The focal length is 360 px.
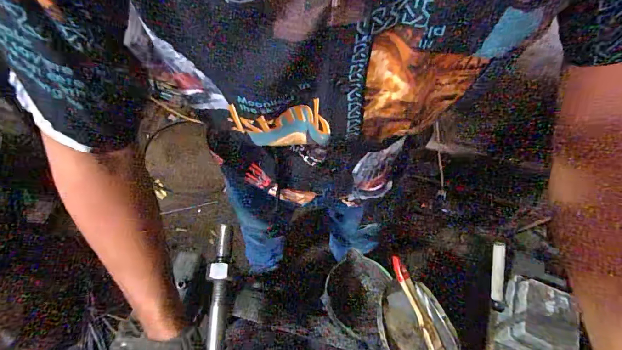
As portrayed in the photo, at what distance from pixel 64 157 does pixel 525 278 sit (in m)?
0.765

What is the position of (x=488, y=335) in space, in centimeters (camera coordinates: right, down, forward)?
(32.7, 29.7, 67.6)

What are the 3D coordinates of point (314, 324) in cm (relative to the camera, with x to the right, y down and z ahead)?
(0.6, 26.1, 62.3)

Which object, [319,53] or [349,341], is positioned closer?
[319,53]

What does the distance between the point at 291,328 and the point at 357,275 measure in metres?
0.146

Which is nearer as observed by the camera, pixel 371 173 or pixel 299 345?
pixel 371 173

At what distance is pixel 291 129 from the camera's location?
34.4 cm

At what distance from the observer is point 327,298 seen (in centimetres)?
63.3

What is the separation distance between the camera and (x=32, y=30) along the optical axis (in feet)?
0.708

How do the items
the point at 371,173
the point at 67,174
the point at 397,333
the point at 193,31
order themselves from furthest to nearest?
1. the point at 397,333
2. the point at 371,173
3. the point at 67,174
4. the point at 193,31

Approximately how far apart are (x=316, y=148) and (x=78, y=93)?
237 millimetres

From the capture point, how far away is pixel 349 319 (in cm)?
61.7

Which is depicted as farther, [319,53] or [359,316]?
[359,316]

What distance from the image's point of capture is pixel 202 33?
24.8 cm

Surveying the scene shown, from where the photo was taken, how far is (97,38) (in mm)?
235

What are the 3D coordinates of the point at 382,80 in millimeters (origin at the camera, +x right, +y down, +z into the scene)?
(54, -72, 273)

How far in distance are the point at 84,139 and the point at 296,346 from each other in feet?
1.589

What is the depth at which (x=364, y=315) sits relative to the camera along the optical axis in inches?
24.13

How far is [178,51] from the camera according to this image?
0.268 metres

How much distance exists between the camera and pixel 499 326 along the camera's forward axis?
2.191ft

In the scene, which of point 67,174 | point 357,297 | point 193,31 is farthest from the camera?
point 357,297

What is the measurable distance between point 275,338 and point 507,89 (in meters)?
0.512

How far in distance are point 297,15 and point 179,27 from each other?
8.6 centimetres
